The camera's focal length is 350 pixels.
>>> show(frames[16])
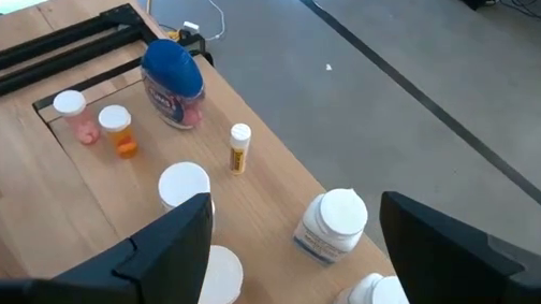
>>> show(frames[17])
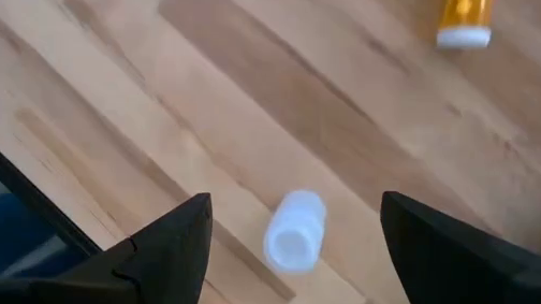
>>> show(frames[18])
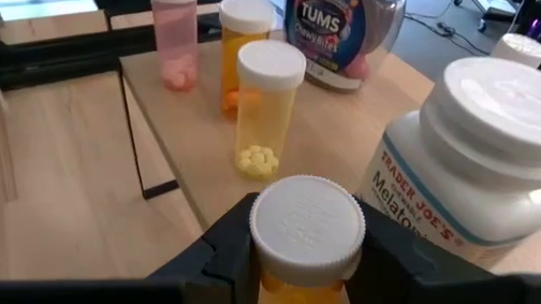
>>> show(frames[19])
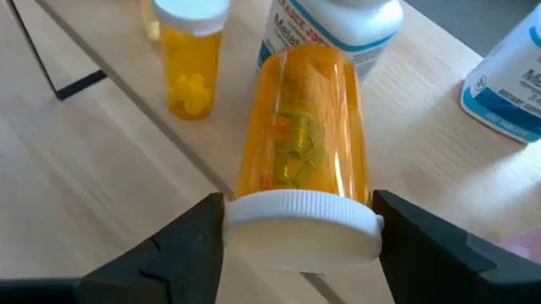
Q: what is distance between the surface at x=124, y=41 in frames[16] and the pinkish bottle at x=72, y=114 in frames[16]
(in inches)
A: 14.1 inches
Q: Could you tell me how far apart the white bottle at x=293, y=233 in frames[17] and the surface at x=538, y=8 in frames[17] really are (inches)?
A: 7.6 inches
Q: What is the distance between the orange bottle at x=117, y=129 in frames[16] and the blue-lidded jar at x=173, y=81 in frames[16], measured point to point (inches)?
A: 2.7 inches
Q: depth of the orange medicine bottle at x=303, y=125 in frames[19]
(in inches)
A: 4.0 inches
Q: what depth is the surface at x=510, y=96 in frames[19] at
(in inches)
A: 6.7 inches
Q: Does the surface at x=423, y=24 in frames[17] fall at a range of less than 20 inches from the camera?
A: yes
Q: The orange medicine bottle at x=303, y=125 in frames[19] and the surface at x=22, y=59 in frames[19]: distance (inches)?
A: 13.7 inches
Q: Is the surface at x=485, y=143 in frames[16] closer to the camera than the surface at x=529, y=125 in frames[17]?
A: no
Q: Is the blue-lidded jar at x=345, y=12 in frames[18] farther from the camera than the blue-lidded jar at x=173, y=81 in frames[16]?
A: no
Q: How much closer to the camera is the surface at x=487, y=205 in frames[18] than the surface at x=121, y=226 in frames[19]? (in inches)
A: 7.1 inches
